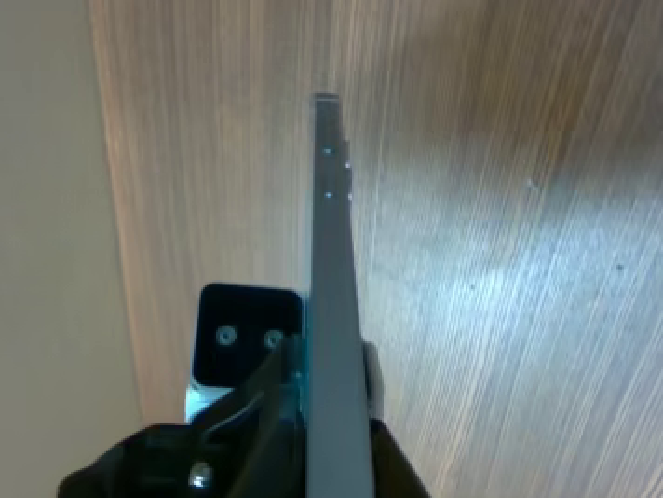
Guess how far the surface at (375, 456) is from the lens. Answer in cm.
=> About 7.9 centimeters
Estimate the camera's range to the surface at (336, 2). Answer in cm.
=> About 37.0 centimeters
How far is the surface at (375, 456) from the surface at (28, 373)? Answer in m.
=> About 0.595 meters
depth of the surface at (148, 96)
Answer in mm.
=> About 500 millimeters
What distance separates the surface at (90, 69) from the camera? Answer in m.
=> About 0.518 meters
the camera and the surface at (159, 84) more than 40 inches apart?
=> No
